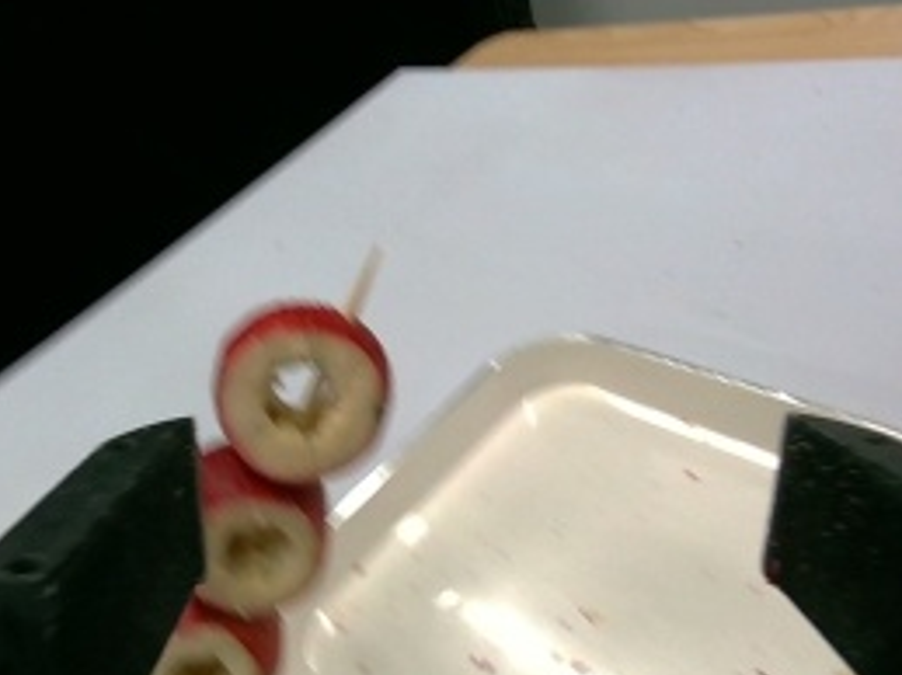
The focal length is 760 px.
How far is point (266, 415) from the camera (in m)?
0.126
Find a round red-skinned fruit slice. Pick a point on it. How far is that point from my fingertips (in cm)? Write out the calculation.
Where the fingertips would meet: at (476, 450), depth ≈ 11.2 cm
Round red-skinned fruit slice: at (280, 342), depth ≈ 12.3 cm
Forward = object depth - fingertip depth = 12.3 - 11.2 = 1.1 cm
Right of the fingertips ≈ -3.1 cm
Down from the fingertips ≈ -1.7 cm
Total distance = √(forward² + right² + down²) = √(1.1² + (-3.1)² + (-1.7)²) = 3.7 cm
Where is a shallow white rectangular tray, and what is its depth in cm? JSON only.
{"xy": [558, 666], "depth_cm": 19.6}
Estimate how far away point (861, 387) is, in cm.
22.2
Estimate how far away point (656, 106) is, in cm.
39.3
